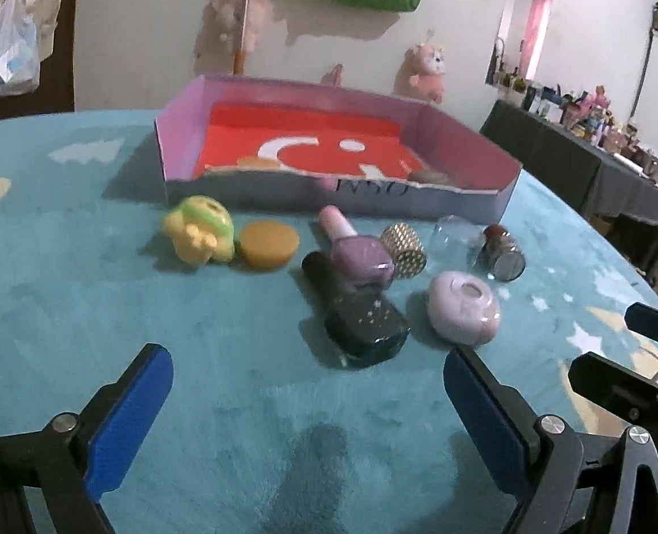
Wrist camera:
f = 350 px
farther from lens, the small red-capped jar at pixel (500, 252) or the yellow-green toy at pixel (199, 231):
The small red-capped jar
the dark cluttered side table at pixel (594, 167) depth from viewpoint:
0.91 metres
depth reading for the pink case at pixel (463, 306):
0.18 metres
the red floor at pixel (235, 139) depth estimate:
0.38 metres
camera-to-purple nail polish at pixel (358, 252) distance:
0.21 metres
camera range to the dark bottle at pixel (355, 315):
0.17 metres
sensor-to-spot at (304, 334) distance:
0.18 metres
